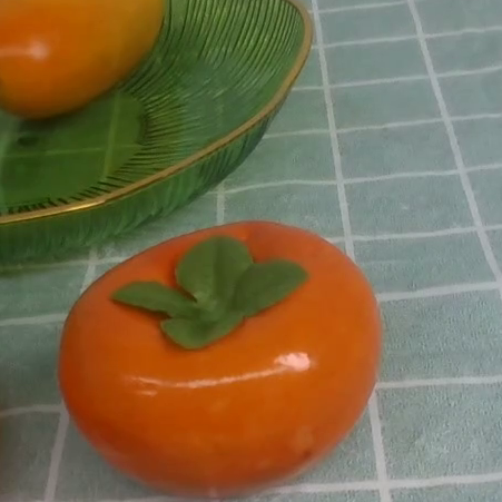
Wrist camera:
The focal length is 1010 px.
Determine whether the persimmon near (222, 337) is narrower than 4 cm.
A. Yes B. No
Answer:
B. No
